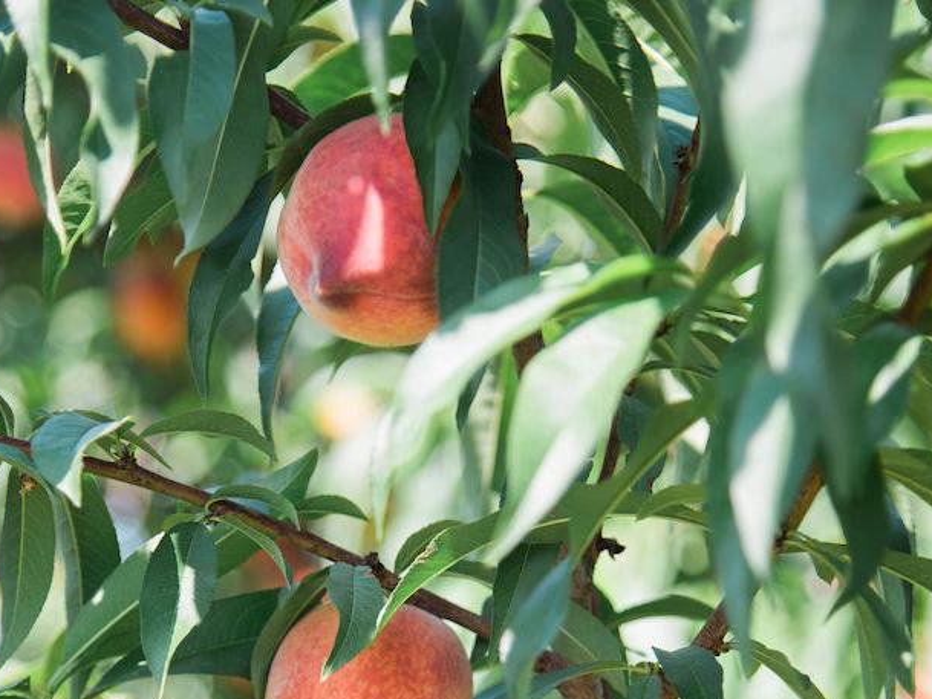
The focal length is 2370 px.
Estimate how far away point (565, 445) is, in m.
0.60
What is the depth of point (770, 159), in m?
0.53
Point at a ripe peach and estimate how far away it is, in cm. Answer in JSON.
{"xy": [361, 237], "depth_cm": 80.8}
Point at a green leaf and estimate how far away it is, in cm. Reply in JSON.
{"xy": [568, 410], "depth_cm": 60.7}
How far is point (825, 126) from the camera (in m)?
0.53
